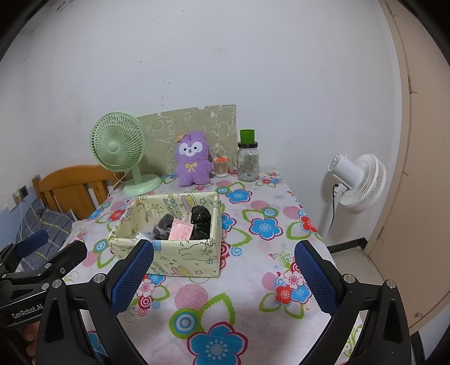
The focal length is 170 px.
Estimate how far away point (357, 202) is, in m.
0.551
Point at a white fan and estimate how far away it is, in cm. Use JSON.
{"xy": [361, 178], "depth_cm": 56.2}
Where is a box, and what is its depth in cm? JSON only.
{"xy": [193, 257], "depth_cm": 25.7}
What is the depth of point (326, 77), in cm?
55.2
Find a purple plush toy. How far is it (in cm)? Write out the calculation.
Position in the image: (194, 168)
Opposite edges: (177, 162), (207, 155)
Size in pixels = √((207 - 177)² + (162 - 155)²) = 31 px
Actual size ≈ 11.9 cm
Depth = focal length × actual size / size in pixels = 170 × 11.9 / 31 = 65.3 cm
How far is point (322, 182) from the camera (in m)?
0.797
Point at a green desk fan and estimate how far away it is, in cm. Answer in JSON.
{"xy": [117, 138], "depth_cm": 46.5}
